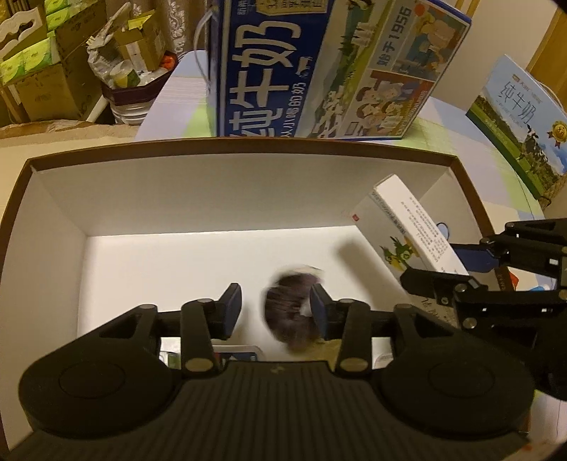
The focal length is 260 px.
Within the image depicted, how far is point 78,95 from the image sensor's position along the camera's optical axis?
651 millimetres

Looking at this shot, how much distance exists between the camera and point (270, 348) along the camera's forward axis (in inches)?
7.99

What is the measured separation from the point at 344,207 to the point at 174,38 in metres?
1.48

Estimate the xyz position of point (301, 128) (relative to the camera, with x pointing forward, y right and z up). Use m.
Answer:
(0.292, 0.028, 0.112)

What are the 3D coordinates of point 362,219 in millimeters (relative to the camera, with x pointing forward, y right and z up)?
(176, 59, 4)

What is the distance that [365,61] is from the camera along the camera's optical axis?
221mm

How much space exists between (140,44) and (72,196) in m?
0.78

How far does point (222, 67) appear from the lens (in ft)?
0.64

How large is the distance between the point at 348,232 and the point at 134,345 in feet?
0.78

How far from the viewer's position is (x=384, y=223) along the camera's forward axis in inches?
6.33

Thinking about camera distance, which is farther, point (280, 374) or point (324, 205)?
point (324, 205)

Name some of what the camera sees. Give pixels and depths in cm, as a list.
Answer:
- open cardboard box (226, 184): 18.3 cm
- big blue milk case (319, 68): 22.0 cm
- dark purplish blob (290, 311): 21.5 cm

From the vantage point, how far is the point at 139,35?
59.0 centimetres

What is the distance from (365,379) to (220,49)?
0.23 metres

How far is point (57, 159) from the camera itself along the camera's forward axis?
129 mm

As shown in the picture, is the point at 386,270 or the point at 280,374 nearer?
the point at 280,374

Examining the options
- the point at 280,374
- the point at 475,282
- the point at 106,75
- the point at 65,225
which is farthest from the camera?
the point at 106,75

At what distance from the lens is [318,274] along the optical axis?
24.1 cm
